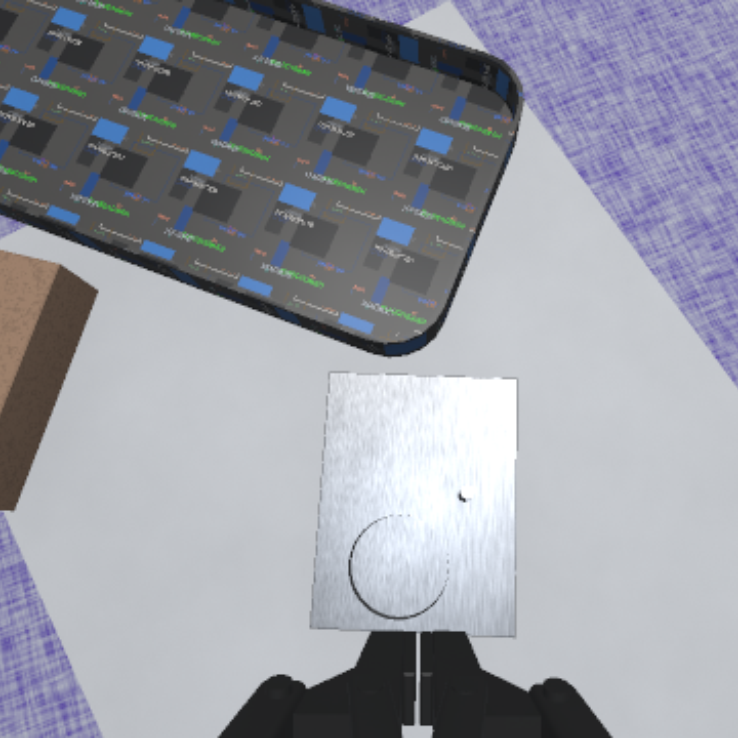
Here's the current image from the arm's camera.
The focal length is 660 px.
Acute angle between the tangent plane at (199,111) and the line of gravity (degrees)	90
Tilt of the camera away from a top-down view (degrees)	15
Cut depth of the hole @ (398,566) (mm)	11
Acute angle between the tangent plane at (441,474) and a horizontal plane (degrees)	0
